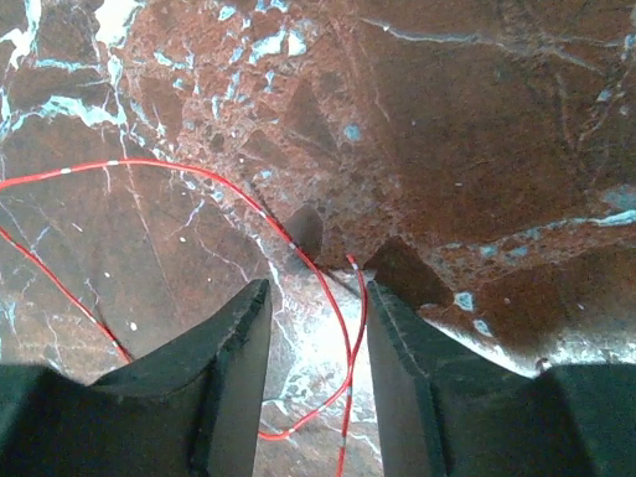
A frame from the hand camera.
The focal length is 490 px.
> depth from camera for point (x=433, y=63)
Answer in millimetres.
Somewhere near 124 mm.
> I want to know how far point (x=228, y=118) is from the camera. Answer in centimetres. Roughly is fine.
Close to 16 cm.
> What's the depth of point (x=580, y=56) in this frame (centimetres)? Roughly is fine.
Estimated at 11 cm.
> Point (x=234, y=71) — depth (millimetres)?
Its depth is about 149 mm.
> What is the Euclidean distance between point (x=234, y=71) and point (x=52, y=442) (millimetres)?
It's about 131 mm.
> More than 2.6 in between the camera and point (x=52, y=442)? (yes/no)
No.
